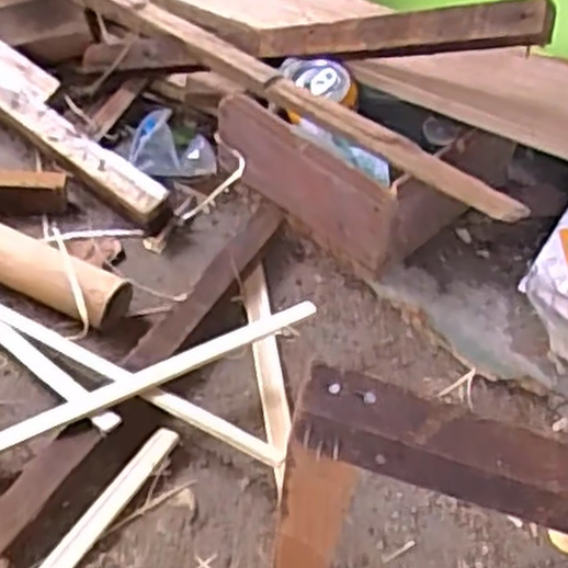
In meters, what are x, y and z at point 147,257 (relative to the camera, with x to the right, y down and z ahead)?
(-0.126, -0.025, 0.791)

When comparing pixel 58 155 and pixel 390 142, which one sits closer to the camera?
pixel 390 142

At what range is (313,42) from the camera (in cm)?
76.1

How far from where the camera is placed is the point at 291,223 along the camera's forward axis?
0.808 metres

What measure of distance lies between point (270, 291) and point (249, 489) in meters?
0.217

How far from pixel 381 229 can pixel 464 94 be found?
13.8 cm

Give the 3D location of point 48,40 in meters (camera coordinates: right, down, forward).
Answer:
(-0.249, -0.258, 0.908)

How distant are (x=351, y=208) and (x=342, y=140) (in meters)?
0.060

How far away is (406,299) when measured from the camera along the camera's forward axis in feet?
2.515

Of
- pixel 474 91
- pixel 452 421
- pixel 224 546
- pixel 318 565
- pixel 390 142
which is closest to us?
pixel 452 421

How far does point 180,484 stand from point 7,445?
0.128 m

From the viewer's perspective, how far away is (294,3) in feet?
2.870

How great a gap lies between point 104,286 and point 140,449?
0.465 ft

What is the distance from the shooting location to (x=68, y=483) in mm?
608

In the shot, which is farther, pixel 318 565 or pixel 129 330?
pixel 129 330

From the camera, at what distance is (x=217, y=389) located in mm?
698

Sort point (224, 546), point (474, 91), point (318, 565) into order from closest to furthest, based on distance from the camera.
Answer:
1. point (318, 565)
2. point (224, 546)
3. point (474, 91)

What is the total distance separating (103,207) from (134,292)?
12.6 cm

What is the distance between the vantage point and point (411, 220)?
752 millimetres

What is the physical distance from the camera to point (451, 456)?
0.310m

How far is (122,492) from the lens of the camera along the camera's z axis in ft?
2.009

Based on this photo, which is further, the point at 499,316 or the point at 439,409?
the point at 499,316

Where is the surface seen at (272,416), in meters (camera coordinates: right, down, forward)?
(-0.009, 0.108, 0.691)
